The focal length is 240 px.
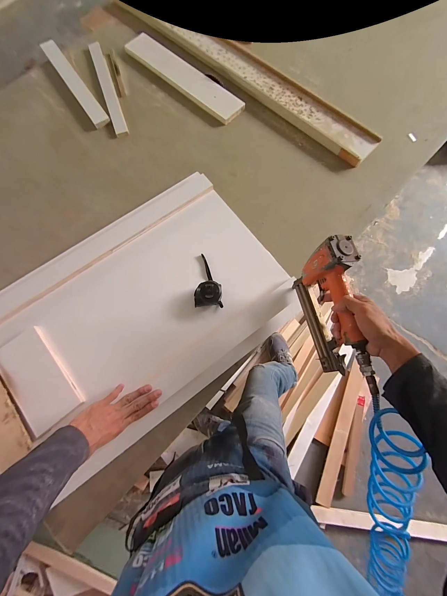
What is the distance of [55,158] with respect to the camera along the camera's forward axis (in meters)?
0.71

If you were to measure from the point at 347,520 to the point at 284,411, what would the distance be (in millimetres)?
510

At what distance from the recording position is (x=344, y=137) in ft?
2.34

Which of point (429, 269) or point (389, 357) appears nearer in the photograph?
point (389, 357)

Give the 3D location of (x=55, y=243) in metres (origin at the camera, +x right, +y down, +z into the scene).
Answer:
(-0.477, -0.155, 0.676)

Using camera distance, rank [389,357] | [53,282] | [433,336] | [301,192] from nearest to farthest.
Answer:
[389,357] < [53,282] < [301,192] < [433,336]

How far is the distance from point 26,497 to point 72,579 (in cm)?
121.7

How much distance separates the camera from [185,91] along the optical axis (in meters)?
0.77

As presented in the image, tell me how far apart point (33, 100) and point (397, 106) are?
45.95 inches

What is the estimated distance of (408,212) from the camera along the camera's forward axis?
1.52 m

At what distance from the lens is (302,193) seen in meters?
0.67

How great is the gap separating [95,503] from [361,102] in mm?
1316

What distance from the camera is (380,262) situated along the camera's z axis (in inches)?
57.28

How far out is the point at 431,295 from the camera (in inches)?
55.38

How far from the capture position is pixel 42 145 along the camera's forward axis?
726 millimetres

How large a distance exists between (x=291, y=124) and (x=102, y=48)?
697 mm

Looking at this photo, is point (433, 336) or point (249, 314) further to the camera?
point (433, 336)

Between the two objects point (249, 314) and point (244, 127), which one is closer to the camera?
point (249, 314)

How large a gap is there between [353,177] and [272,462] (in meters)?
0.79

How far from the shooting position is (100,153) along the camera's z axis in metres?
0.72

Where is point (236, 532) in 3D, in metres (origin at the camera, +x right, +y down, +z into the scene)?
(0.017, 0.308, 0.313)

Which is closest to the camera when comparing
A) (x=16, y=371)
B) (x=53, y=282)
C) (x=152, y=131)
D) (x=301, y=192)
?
(x=16, y=371)

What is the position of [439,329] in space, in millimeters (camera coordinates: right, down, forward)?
(1184, 172, 1306)
